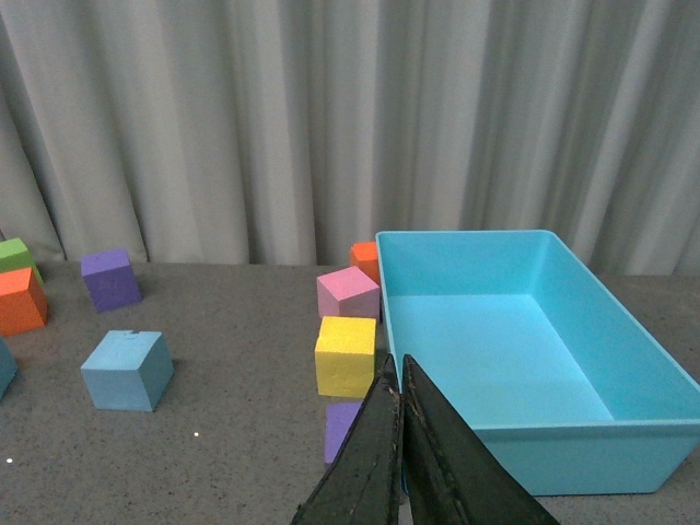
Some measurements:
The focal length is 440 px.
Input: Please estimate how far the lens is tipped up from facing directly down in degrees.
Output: around 61°
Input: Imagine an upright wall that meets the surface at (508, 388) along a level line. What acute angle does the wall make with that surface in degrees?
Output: around 89°
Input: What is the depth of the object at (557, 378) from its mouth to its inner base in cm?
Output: around 9.6 centimetres
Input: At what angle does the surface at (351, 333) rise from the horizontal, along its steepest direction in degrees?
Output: around 2°
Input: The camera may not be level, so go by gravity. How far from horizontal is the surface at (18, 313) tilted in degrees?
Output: around 90°
